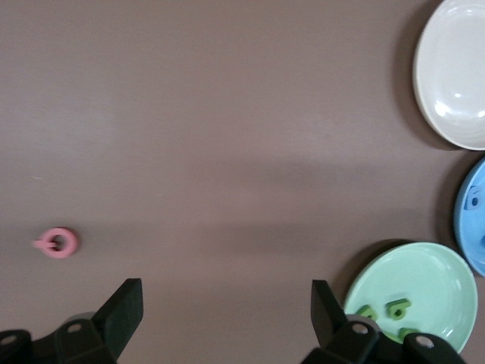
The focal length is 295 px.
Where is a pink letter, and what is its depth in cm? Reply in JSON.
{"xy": [55, 243], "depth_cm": 31.0}
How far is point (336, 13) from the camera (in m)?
0.34
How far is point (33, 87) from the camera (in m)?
0.29
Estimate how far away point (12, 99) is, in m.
0.29
